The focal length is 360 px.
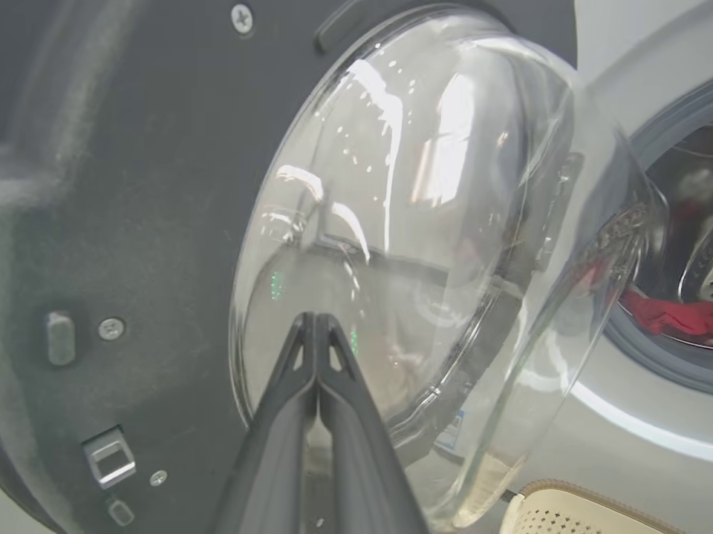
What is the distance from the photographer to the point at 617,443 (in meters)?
0.415

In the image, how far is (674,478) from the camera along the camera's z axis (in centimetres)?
39.6

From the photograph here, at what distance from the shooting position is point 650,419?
39.9cm

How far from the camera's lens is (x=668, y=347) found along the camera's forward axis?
15.04 inches
